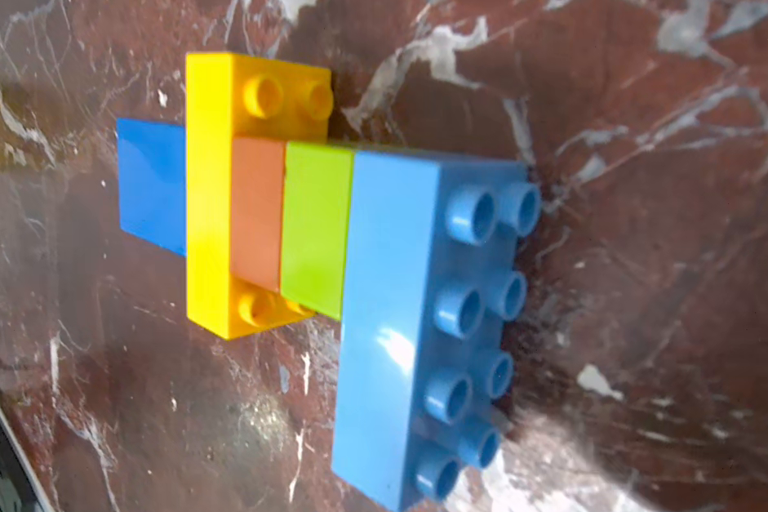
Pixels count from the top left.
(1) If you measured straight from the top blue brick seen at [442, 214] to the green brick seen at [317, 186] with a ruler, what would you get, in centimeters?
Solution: 2.9 centimeters
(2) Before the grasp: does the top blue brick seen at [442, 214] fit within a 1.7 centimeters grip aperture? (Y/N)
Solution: N
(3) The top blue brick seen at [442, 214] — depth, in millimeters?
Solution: 93 millimeters
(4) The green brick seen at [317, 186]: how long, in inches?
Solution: 1.2 inches
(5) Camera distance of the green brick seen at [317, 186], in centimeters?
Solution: 11.0 centimeters
